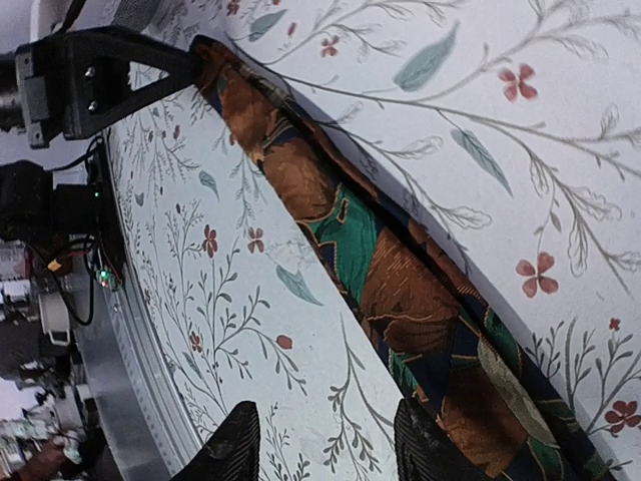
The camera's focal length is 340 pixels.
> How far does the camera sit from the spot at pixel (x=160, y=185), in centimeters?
25.6 cm.
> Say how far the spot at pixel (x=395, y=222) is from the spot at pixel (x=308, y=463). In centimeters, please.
13.6 cm.
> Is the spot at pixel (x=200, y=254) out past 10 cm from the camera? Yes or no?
Yes.
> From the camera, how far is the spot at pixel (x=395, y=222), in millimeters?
121 mm.
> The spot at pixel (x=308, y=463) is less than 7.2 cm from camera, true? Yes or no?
No.
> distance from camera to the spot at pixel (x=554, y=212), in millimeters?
88 mm.
